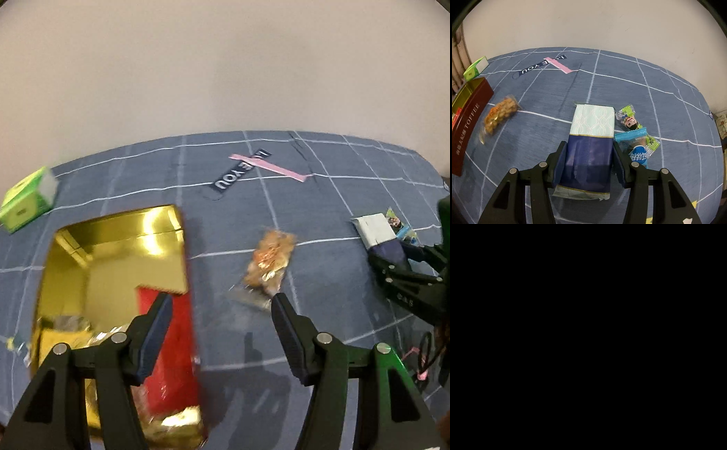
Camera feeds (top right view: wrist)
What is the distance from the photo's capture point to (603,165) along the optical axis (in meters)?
0.095

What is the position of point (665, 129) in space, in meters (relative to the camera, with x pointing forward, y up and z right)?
(0.147, -0.021, 0.130)

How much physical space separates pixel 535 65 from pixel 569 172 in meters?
0.276

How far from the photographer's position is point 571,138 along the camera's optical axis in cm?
11.6

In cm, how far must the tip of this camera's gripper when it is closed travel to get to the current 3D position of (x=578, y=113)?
4.4

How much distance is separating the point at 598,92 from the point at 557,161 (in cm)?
13.8

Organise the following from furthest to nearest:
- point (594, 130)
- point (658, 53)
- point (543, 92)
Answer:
point (658, 53), point (543, 92), point (594, 130)

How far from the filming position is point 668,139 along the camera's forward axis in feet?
0.449

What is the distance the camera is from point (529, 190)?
89 millimetres

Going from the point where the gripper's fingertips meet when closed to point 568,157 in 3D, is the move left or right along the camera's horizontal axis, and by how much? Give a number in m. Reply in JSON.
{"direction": "left", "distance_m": 0.022}

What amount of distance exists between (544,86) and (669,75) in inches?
14.70

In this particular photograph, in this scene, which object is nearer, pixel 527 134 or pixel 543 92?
pixel 527 134

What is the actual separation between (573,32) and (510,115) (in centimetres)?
32.0

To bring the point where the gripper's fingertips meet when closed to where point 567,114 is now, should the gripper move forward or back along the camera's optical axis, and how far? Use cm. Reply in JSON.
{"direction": "forward", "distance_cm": 2.4}

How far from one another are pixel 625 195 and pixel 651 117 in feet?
0.421

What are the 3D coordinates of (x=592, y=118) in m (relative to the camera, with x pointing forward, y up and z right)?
(0.130, -0.001, 0.004)

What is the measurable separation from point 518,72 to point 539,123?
191mm

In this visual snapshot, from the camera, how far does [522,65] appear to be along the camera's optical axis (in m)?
0.244

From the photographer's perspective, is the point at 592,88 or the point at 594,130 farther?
the point at 592,88

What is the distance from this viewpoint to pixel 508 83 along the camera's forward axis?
196 millimetres

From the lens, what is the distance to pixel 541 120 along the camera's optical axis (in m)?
0.143

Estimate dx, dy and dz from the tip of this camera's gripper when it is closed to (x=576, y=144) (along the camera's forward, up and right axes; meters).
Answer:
(-0.019, 0.007, -0.015)

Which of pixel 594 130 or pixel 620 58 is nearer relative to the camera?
pixel 594 130

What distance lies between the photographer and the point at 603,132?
0.385ft

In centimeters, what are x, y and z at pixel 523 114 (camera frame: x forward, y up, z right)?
(14.8, 0.5, -10.6)

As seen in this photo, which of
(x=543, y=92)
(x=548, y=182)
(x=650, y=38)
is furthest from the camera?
(x=650, y=38)

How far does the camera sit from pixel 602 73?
21.7 centimetres
